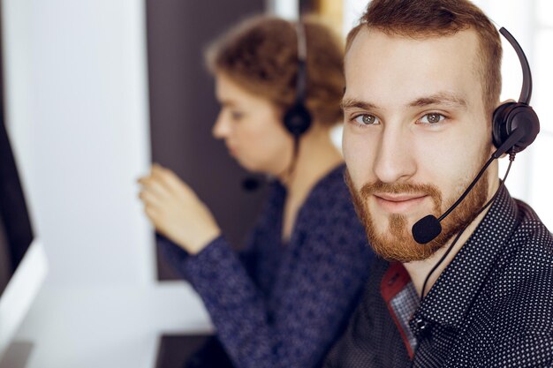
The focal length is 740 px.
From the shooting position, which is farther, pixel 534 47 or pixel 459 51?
pixel 534 47

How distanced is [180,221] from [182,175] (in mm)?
947

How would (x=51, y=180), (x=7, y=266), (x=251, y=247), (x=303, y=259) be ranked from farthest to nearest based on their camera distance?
(x=51, y=180), (x=251, y=247), (x=303, y=259), (x=7, y=266)

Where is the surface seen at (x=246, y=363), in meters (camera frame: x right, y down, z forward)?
(-0.05, 0.30, 1.25)

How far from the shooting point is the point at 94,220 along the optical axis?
82.9 inches

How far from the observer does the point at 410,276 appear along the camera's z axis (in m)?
0.94

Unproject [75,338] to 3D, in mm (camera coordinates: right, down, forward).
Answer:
(-336, 259, 1243)

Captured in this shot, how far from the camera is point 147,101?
2.21 metres

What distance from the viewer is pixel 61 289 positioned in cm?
150

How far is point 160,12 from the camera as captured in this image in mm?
2193

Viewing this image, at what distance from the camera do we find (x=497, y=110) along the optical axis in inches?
31.5

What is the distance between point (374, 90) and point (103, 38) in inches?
54.9

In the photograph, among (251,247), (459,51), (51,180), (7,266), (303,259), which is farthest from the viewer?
(51,180)

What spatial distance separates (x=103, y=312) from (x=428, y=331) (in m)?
0.76

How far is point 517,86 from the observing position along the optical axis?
3.92 ft

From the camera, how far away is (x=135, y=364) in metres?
1.16

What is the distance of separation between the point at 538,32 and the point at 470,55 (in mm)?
473

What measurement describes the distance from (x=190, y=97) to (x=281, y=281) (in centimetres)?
100

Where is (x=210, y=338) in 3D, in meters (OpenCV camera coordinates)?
(-0.13, 0.30, 1.43)

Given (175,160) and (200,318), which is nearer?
(200,318)

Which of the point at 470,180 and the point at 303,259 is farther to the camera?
the point at 303,259

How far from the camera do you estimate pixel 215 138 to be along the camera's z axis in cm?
226

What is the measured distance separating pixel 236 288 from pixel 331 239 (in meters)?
0.19
